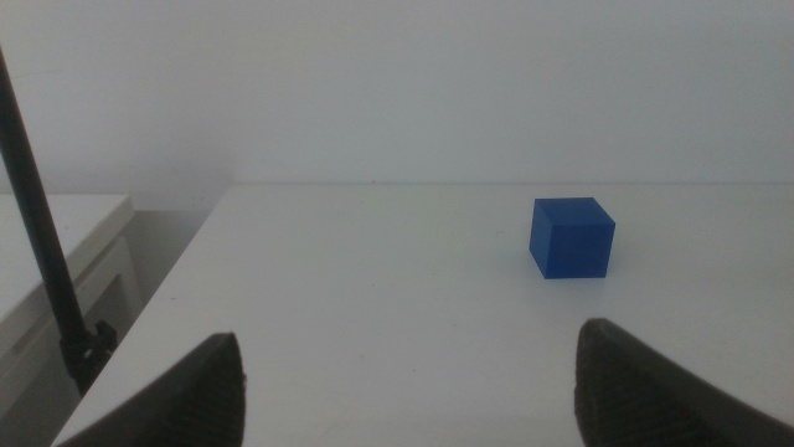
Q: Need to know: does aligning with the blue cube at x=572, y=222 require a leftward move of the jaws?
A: no
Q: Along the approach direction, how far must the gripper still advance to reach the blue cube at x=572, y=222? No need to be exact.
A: 12 inches
